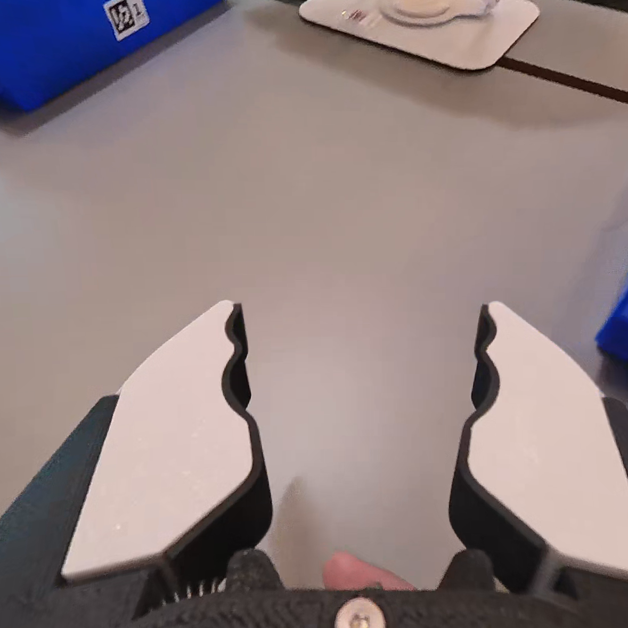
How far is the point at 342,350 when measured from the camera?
246 mm

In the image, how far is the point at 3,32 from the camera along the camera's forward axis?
35.8 cm

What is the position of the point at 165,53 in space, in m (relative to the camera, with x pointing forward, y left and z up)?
(0.450, 0.141, 0.255)

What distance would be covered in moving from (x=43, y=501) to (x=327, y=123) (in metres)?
0.357

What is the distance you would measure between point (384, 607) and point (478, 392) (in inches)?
2.54

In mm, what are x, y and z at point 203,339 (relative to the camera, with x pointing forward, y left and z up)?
(110, 26, -6)

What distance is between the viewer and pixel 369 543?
0.623 feet

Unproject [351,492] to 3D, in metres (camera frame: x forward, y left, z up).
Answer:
(0.203, -0.020, -0.086)

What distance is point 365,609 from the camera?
5.0 cm

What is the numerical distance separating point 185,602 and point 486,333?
0.295 ft

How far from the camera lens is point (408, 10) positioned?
447 mm

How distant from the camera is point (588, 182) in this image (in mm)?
306

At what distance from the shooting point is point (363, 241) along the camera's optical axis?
0.292 metres

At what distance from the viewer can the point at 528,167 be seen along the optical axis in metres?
0.320

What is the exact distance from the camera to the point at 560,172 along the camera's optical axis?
315 mm
